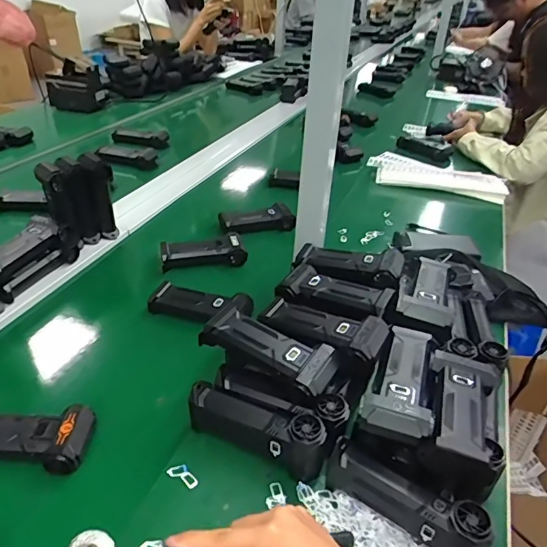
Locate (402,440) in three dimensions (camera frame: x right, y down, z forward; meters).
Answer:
(0.124, 0.161, 0.439)

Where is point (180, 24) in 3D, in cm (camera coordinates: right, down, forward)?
(-43.7, -116.9, 215.2)

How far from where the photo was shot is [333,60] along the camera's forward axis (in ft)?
2.016

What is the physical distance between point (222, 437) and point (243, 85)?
168.2 cm

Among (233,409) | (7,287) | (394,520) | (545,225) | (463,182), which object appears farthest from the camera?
(545,225)

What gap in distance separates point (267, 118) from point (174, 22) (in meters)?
0.819

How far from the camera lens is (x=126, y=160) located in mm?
1213

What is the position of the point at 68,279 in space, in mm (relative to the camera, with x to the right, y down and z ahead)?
(-373, 11, 834)

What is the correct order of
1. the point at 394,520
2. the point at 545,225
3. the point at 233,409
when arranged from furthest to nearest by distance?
1. the point at 545,225
2. the point at 233,409
3. the point at 394,520

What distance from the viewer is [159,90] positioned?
1.725 m

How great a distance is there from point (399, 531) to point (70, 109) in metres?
1.557

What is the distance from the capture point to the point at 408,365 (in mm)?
505

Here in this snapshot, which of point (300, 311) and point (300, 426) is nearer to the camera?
point (300, 426)

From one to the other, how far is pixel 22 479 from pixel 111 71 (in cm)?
162.0

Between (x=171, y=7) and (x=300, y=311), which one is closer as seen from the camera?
(x=300, y=311)

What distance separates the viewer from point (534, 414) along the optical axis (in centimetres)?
113.0

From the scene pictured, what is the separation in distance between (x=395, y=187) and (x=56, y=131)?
3.828 feet

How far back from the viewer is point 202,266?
848 mm

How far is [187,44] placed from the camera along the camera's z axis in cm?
219.9

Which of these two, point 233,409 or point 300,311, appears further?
point 300,311

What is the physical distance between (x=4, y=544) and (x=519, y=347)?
1618 mm

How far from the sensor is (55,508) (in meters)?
0.478

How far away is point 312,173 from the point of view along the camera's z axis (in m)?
0.691
